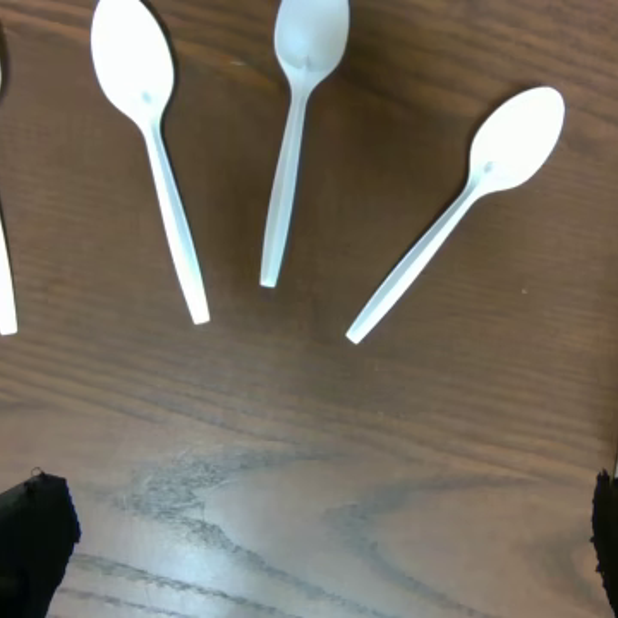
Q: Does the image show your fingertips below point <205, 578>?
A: No.
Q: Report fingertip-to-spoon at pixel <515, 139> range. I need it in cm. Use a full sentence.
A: From the end effector fingertips to the spoon at pixel <515, 139> it is 25.6 centimeters.
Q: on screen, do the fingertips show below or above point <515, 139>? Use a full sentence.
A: The fingertips appear below point <515, 139> in the 2D image.
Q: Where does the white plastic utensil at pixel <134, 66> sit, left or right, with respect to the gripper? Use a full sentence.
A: To center on the white plastic utensil at pixel <134, 66>, the arm must translate left.
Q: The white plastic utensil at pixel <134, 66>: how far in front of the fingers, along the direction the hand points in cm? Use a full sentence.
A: The axial distance from the jaws to the white plastic utensil at pixel <134, 66> is 23.5 centimeters.
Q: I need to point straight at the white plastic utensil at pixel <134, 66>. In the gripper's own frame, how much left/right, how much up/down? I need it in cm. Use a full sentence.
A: Move the gripper 9.7 centimeters to the left and 6.0 centimeters up.
